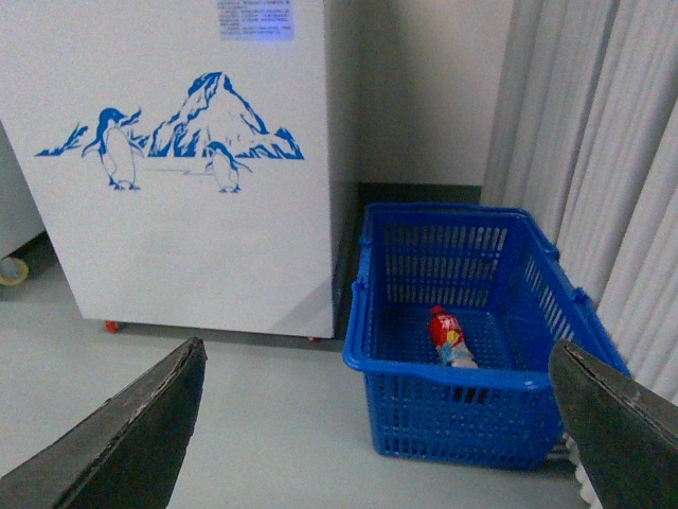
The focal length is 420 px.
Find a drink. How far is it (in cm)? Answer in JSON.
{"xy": [449, 337], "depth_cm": 78.0}
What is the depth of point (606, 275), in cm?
56.7
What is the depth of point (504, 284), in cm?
87.1
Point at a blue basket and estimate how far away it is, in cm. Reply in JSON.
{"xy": [466, 423], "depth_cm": 59.4}
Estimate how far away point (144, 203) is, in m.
0.70
